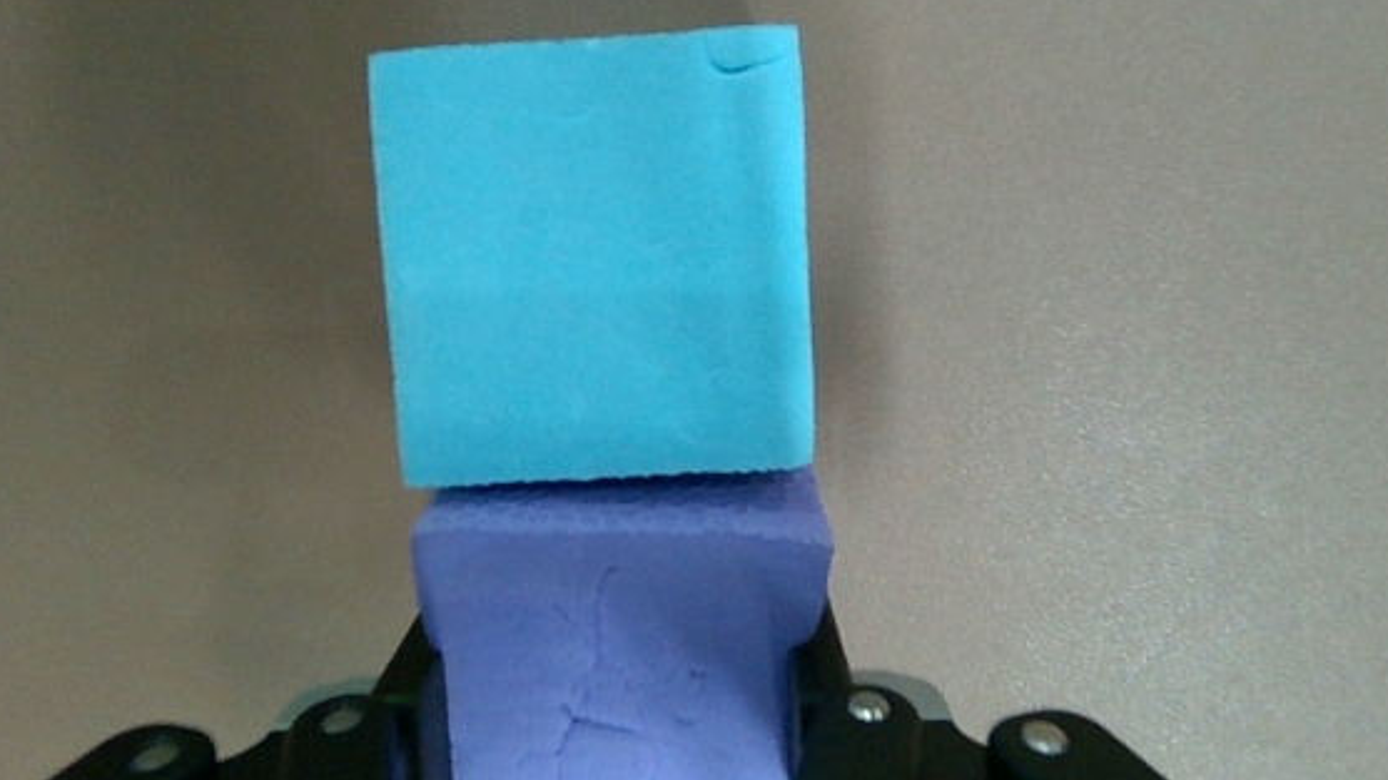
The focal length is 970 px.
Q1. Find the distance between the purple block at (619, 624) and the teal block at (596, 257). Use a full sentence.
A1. Measured point to point, the purple block at (619, 624) and the teal block at (596, 257) are 5.0 cm apart.

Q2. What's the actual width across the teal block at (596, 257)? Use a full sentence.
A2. To fit around the teal block at (596, 257), the fingers should spread 5.7 cm.

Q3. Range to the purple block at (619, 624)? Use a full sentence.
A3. From where the picture was taken, the purple block at (619, 624) is about 13.1 cm away.

